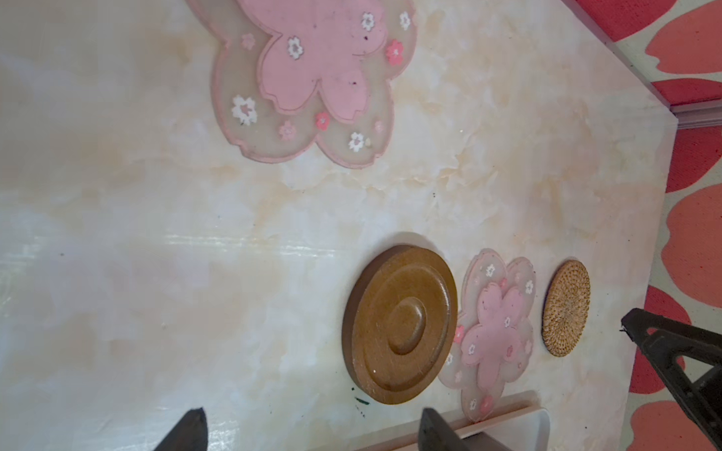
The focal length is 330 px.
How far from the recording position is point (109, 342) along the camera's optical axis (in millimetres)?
136

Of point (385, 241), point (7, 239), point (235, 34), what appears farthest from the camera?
point (385, 241)

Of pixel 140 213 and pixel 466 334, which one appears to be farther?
pixel 466 334

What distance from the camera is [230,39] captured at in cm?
16.2

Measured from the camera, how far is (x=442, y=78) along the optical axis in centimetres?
26.5

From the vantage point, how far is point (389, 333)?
24.4 cm

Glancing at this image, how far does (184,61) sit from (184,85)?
1.1 cm

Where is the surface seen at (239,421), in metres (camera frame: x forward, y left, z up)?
(0.182, 0.071, -0.107)

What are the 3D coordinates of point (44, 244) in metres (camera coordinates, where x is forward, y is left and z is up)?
(0.119, 0.130, -0.007)

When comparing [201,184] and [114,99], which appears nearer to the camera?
[114,99]

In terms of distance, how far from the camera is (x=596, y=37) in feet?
1.497

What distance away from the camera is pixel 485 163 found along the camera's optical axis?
0.308 m

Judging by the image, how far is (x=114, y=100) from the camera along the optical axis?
0.435ft

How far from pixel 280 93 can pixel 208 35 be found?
43 millimetres

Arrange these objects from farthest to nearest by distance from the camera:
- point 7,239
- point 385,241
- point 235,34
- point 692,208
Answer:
point 692,208 > point 385,241 > point 235,34 > point 7,239

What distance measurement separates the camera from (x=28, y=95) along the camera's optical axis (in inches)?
4.50

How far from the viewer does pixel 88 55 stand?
126 millimetres

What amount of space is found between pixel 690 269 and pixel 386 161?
2.210 feet

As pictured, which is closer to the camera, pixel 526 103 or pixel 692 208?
pixel 526 103

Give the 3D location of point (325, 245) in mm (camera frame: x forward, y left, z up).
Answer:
(210, 24, -12)

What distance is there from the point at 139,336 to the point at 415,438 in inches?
9.30

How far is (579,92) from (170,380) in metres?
0.462

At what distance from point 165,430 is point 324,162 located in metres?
0.163
